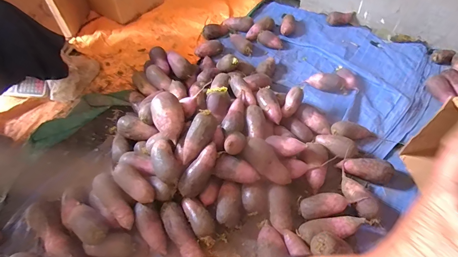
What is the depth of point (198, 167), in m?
0.80
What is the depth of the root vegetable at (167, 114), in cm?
87.3
